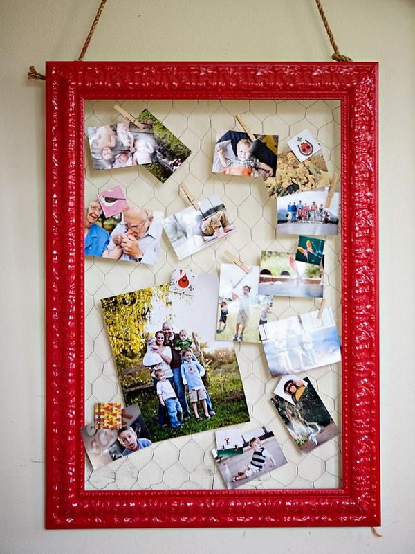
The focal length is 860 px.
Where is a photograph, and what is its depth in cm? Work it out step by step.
Pixel: (174, 359)
Edges: (138, 290), (213, 427)
Size in pixels = √((213 - 138)² + (427 - 290)²) = 156 px
Actual size ≈ 25.9 cm
Depth = focal length × actual size / size in pixels = 860 × 25.9 / 156 = 142.8 cm
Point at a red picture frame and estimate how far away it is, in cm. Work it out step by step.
Pixel: (353, 300)
Edges: (211, 65), (215, 525)
Size in pixels = √((215 - 211)² + (525 - 65)²) = 460 px
Actual size ≈ 75.8 cm
Depth = focal length × actual size / size in pixels = 860 × 75.8 / 460 = 141.7 cm
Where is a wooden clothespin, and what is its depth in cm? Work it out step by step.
Pixel: (331, 189)
Edges: (326, 207), (335, 172)
Size in pixels = √((335 - 326)² + (207 - 172)²) = 36 px
Actual size ≈ 6.0 cm
Depth = focal length × actual size / size in pixels = 860 × 6.0 / 36 = 143.3 cm
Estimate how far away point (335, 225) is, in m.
1.43
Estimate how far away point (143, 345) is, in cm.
143.4
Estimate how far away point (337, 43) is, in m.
1.45
